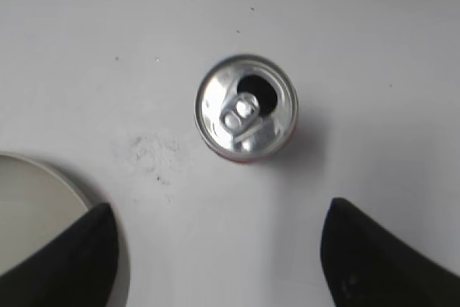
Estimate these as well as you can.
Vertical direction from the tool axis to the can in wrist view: up
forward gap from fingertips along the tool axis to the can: 3 inches
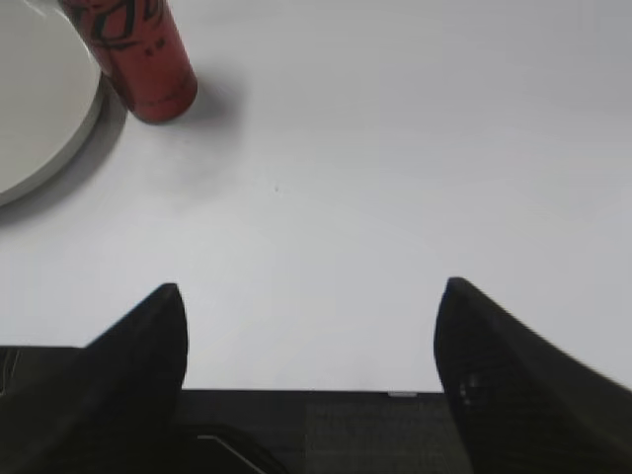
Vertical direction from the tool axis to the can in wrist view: up
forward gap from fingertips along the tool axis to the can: 9 inches
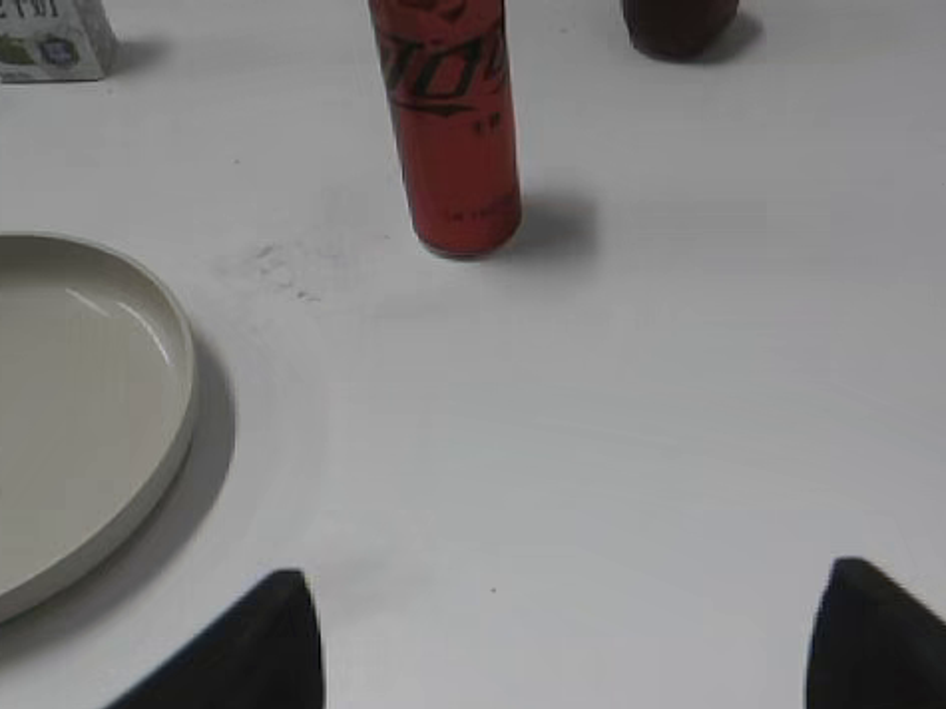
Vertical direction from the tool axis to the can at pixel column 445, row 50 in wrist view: up
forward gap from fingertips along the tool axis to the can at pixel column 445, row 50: 13 inches
